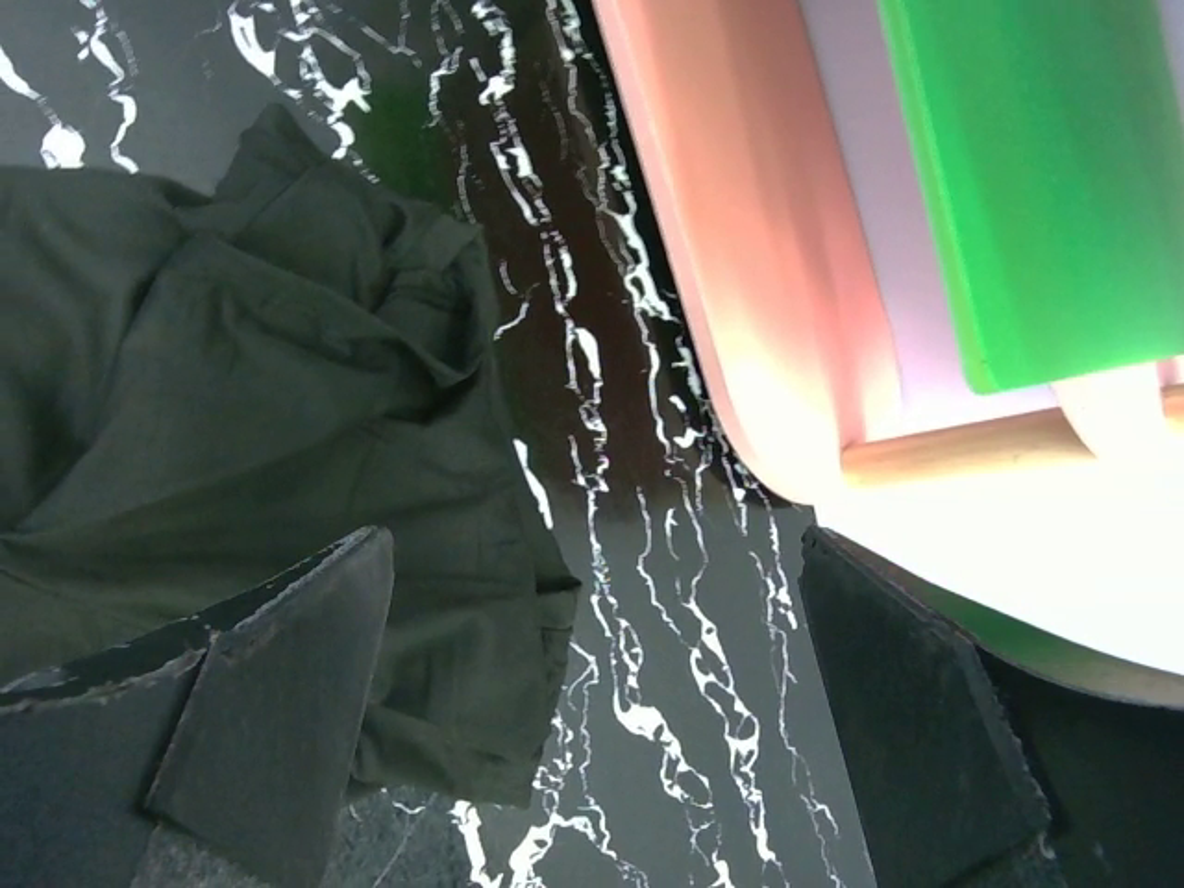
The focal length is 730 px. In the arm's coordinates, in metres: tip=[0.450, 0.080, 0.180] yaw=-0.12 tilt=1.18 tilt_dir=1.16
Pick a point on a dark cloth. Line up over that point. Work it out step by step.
Dark cloth: at (248, 374)
Going straight down, the gripper lands at: (345, 579)
Error right in the picture ~ -0.043 m
Error up in the picture ~ 0.075 m
Picture right, in the arm's axes = (cos(yaw), sin(yaw)) = (cos(-0.12), sin(-0.12)) = (0.993, -0.120)
Picture up, in the arm's axes = (-sin(yaw), cos(yaw)) = (0.120, 0.993)
Move = error right * picture right + error up * picture up = -0.043 * (0.993, -0.120) + 0.075 * (0.120, 0.993) = (-0.034, 0.080) m
Goal = tip + move = (0.450, 0.080) + (-0.034, 0.080) = (0.416, 0.160) m
Length of the move = sqrt((-0.034)**2 + 0.080**2) = 0.087 m
Lined up before the move (within 0.02 m)? 0.087 >= 0.02, so no
